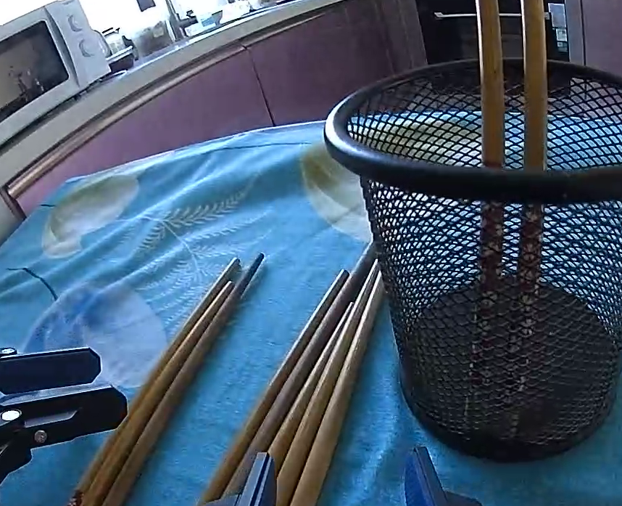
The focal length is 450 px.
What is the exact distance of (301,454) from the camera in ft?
0.450

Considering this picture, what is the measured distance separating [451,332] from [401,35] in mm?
2413

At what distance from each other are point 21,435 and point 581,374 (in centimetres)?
17.6

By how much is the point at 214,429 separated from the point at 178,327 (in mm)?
72

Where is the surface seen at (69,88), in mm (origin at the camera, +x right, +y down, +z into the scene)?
(-536, -401, 855)

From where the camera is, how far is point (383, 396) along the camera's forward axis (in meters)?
0.150

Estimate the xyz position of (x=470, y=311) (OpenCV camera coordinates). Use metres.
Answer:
(0.035, 0.012, 0.093)

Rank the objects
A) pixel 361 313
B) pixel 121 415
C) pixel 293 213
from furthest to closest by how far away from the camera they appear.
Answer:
pixel 293 213 → pixel 361 313 → pixel 121 415

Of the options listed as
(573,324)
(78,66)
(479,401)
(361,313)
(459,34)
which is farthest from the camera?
(459,34)

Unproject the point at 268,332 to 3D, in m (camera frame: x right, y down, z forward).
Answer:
(-0.019, 0.035, 0.194)

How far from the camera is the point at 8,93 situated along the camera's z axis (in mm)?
730

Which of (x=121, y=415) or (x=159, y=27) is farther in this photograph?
(x=159, y=27)

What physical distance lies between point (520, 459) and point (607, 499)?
3.2 cm

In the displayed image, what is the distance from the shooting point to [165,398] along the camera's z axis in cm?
17.3

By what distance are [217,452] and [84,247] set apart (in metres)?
0.257

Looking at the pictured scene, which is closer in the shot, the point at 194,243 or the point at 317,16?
the point at 194,243

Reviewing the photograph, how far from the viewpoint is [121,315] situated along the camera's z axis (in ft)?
0.795

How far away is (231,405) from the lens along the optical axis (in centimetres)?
16.6

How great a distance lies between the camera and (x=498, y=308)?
0.290ft

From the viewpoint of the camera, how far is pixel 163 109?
34.28 inches

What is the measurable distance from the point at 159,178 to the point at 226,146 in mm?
67

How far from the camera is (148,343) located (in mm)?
214

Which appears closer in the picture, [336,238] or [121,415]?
[121,415]
